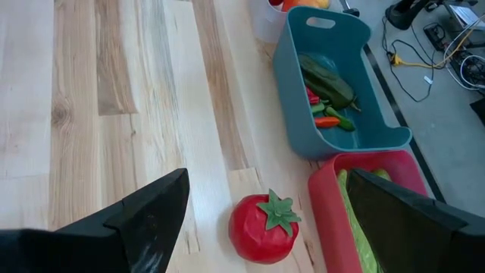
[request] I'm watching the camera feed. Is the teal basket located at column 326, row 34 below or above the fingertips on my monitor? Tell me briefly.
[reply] The teal basket located at column 326, row 34 appears above the fingertips in the picture.
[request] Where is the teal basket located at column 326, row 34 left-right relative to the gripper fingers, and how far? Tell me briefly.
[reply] Something like 11.2 centimetres to the right.
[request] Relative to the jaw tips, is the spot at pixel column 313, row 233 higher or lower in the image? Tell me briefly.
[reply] The spot at pixel column 313, row 233 is lower in the image.
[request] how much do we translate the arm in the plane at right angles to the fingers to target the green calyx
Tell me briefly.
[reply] 1.9 centimetres to the right and 9.0 centimetres down, roughly.
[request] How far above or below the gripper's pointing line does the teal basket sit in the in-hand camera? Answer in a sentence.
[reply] Move 7.1 centimetres up.
